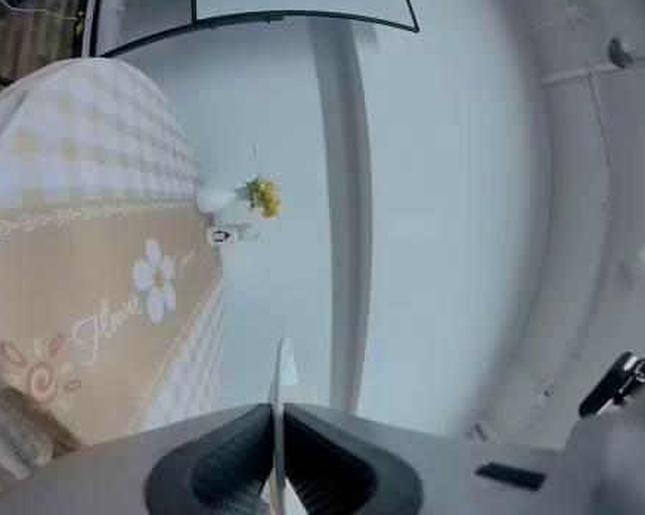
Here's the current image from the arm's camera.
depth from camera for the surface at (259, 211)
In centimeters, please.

It's roughly 92.7 centimeters from the lens.

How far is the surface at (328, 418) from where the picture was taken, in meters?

The surface at (328, 418) sits about 0.078 meters away.

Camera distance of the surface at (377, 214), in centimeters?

Depth: 90.5 centimeters.

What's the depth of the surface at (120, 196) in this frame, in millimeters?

Its depth is about 286 millimeters.

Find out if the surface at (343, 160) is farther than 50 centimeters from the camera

Yes

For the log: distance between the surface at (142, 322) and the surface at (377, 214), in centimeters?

Roughly 85.5 centimeters in a straight line.

